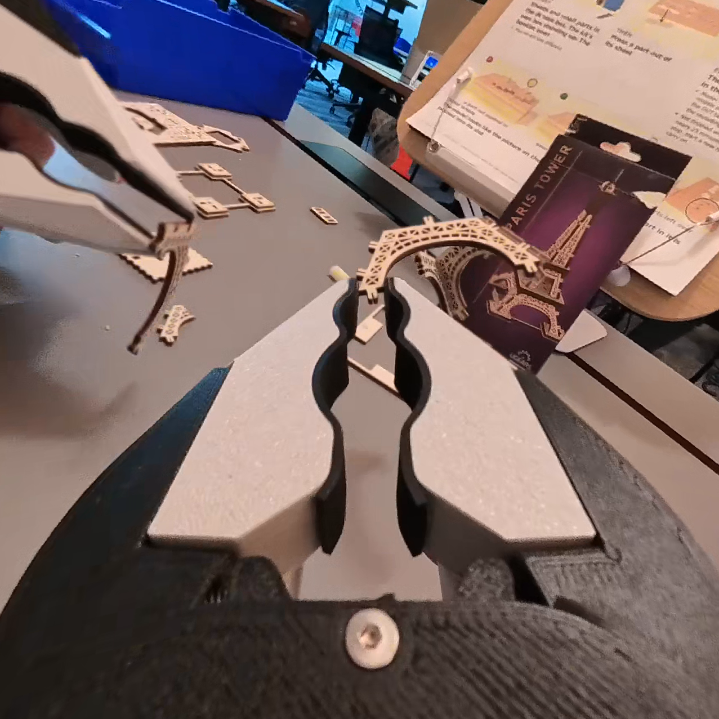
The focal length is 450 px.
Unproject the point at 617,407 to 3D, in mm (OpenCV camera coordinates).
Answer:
(224, 39, 388)

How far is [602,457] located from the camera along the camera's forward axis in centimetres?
7.6

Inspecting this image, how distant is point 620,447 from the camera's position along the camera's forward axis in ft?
1.122

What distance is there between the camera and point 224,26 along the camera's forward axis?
0.512 meters

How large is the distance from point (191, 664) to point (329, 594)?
0.137 meters

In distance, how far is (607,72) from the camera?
366 millimetres

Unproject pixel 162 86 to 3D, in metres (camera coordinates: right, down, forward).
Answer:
(-0.234, -0.330, 0.524)

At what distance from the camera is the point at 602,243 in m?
0.321

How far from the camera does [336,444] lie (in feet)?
0.259

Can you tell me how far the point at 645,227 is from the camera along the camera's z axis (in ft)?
1.102

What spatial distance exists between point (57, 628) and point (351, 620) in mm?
35

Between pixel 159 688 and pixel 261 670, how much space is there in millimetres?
10

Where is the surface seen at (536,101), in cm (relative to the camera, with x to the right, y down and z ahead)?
(16.2, -23.7, 38.8)

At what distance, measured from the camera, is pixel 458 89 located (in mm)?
419

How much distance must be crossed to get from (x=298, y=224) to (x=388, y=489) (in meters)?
0.278

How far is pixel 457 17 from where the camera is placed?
1688 mm
